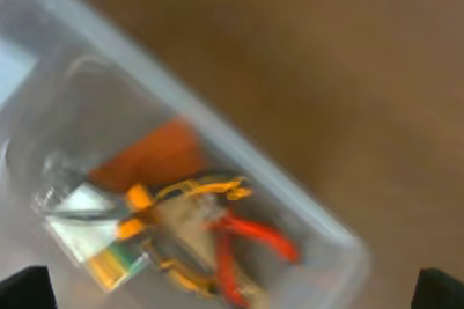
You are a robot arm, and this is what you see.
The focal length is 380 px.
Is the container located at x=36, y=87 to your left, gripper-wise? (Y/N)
Y.

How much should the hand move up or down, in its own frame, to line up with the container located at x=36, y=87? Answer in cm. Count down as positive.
2.9

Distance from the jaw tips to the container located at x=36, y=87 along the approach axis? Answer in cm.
29.2

